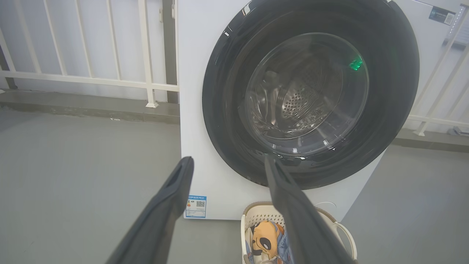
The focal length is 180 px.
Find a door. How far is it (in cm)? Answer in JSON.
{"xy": [226, 110], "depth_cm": 41.8}
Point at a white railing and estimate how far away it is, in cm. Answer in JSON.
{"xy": [92, 79], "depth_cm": 111.5}
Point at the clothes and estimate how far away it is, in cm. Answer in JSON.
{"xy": [265, 238], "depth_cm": 51.7}
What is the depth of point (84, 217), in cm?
58.5
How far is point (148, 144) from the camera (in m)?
1.006
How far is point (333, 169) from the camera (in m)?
0.482
